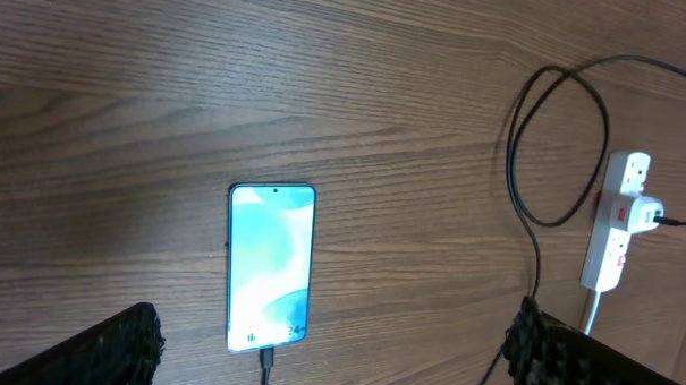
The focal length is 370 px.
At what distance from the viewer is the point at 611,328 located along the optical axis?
25.02 inches

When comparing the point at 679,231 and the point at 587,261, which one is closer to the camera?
the point at 587,261

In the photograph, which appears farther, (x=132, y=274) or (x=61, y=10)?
(x=132, y=274)

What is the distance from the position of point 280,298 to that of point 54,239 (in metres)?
0.182

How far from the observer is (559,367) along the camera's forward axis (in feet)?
0.257

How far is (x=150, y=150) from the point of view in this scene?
27.7 cm

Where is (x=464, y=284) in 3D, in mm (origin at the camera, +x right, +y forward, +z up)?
(149, 453, -114)

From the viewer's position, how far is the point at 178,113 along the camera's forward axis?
0.280 m

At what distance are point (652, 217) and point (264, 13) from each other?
545 millimetres

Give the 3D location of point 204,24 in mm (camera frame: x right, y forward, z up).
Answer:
(-104, 274, 126)

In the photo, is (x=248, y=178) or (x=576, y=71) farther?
(x=576, y=71)

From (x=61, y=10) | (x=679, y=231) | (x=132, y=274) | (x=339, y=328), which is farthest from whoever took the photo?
(x=679, y=231)

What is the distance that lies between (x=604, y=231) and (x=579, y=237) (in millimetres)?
33

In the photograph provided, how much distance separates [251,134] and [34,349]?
232mm

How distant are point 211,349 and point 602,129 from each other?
551mm

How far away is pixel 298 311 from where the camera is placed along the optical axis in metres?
0.352

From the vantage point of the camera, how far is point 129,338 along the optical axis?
0.083 m

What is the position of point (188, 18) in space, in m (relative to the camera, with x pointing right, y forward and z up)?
(-0.114, 0.269, 0.128)

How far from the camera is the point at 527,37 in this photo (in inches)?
16.02

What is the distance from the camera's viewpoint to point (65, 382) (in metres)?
0.064

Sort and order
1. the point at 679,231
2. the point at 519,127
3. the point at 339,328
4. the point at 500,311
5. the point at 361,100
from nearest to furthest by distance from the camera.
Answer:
the point at 361,100, the point at 339,328, the point at 519,127, the point at 500,311, the point at 679,231

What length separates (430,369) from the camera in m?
0.463

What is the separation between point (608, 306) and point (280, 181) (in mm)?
609
